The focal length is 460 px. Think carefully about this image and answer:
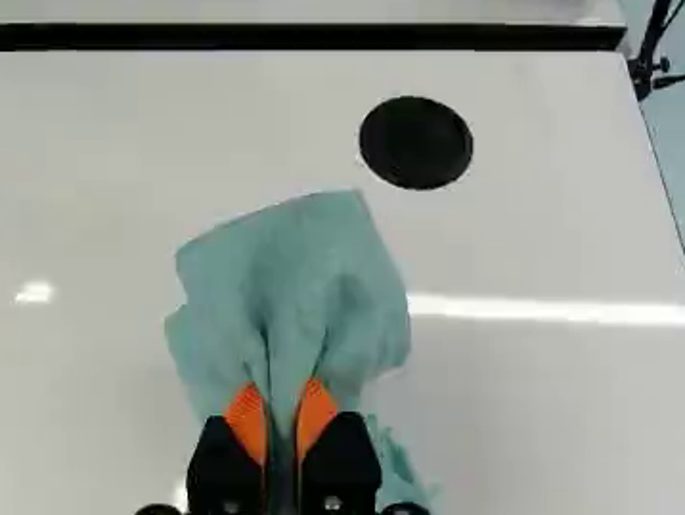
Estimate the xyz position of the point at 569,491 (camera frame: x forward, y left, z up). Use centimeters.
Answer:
(28.7, -14.0, -14.5)

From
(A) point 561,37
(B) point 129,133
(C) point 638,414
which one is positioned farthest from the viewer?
(A) point 561,37

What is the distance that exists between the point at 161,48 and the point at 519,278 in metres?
0.360

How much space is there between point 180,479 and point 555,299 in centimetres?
28.3

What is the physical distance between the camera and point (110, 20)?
41.6cm

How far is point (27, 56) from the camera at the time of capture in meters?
0.393

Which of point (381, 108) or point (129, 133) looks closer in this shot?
point (129, 133)

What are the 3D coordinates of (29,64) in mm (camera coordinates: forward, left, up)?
(390, 274, 169)

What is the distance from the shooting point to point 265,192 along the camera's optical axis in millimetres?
358

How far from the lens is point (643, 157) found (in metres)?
0.410

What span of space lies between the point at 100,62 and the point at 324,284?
0.365 m

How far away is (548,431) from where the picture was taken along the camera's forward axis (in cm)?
30.2

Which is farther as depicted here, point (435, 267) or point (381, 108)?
point (381, 108)

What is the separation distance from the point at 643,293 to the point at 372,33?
1.001 feet

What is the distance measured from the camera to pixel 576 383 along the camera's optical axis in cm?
31.9

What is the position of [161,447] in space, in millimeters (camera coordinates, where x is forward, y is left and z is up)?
(264, 114, -119)

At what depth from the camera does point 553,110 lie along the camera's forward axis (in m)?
0.423

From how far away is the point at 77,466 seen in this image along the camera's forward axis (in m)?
0.251

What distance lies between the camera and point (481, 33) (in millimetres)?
454

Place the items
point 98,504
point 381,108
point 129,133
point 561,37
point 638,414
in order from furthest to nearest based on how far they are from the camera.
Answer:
point 561,37
point 381,108
point 129,133
point 638,414
point 98,504

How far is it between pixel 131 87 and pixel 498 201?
315 mm

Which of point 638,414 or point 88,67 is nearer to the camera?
point 638,414

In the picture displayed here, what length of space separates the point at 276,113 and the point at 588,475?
344mm
